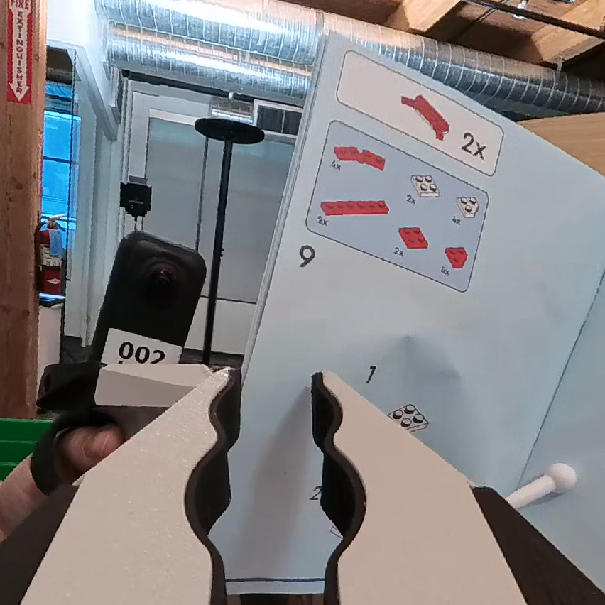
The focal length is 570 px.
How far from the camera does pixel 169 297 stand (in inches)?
11.60

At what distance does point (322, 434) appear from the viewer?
0.122 metres

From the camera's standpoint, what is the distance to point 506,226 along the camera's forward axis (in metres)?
0.184

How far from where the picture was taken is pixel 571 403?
205 mm

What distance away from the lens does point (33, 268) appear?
282.4cm

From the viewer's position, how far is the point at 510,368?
0.192m
